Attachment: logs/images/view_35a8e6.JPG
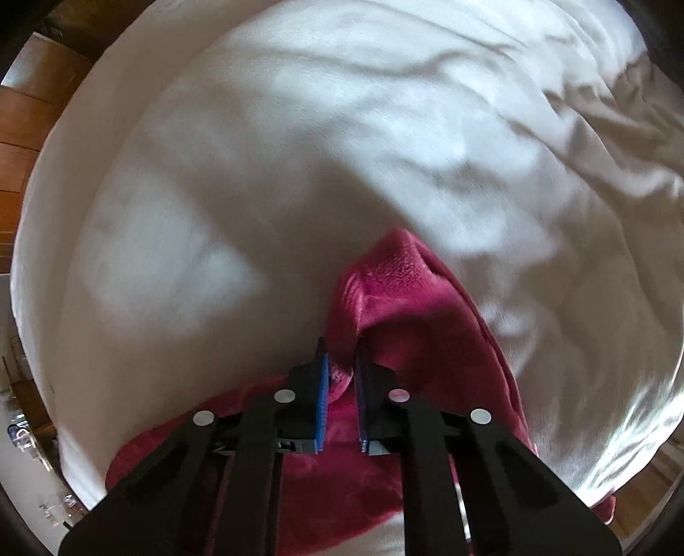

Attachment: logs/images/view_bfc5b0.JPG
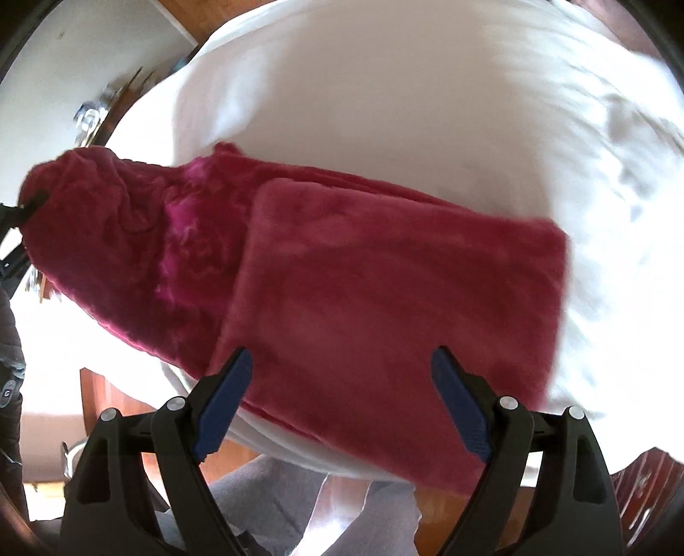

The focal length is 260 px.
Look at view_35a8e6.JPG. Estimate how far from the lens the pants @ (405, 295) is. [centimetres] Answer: 11.8
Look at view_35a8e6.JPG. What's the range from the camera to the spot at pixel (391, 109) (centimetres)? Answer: 12.6
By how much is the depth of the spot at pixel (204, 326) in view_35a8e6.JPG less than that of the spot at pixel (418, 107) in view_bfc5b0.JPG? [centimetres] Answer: 9.4
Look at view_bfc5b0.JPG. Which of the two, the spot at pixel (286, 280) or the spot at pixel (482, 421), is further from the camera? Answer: spot at pixel (286, 280)
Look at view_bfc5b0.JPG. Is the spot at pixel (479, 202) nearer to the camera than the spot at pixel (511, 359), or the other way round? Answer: spot at pixel (511, 359)
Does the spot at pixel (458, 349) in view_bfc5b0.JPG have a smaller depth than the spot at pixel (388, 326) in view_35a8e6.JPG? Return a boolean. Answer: false
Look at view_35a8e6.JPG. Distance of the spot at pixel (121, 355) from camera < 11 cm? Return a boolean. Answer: false
